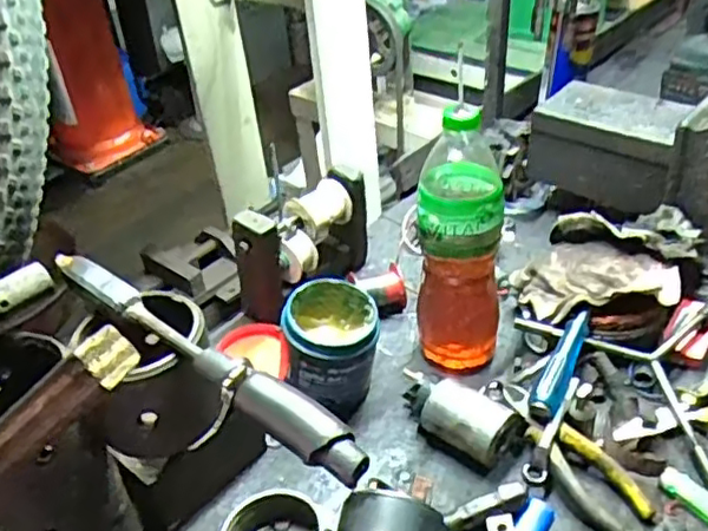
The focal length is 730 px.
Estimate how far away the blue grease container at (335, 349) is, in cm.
71.4
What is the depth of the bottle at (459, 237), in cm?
70.6
